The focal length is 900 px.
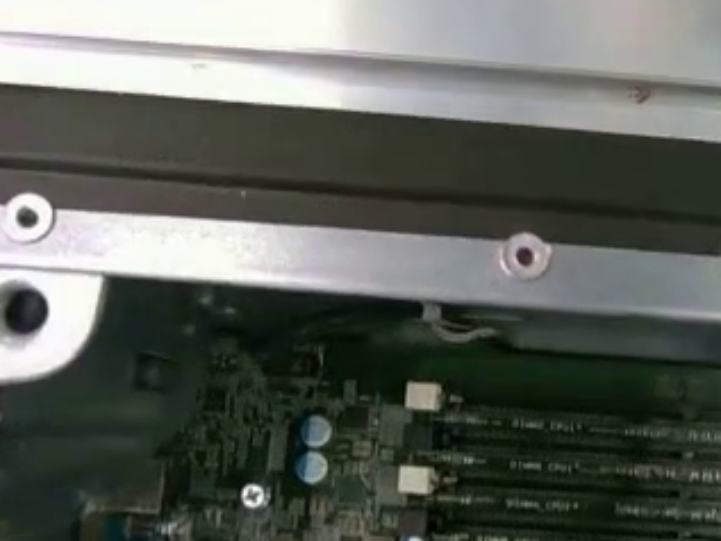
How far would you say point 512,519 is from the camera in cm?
23.1

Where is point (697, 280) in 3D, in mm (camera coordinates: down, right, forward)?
(1, 35, 90)

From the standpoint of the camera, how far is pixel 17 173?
9.7 cm

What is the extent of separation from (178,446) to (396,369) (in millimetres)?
61

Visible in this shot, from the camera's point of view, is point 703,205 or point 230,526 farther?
point 230,526

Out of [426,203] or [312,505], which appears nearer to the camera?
[426,203]

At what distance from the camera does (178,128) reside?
0.095 meters

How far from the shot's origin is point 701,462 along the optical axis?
0.754 ft

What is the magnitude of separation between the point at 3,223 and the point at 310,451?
0.147 metres

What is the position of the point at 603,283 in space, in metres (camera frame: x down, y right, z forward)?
(0.001, 0.025, 0.091)

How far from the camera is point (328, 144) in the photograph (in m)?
0.094

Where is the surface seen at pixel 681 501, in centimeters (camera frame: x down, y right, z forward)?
(6.1, 8.5, 22.9)

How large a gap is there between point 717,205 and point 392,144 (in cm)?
3.4

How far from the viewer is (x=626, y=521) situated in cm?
22.9

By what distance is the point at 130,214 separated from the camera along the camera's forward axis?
0.095 meters

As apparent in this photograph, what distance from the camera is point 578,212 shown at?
9.2 centimetres

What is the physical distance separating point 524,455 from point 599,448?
0.020 m

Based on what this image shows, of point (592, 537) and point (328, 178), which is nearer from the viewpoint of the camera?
point (328, 178)

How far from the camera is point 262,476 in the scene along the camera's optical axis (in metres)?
0.238

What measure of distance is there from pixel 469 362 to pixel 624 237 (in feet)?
0.495

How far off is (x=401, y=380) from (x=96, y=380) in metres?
0.116
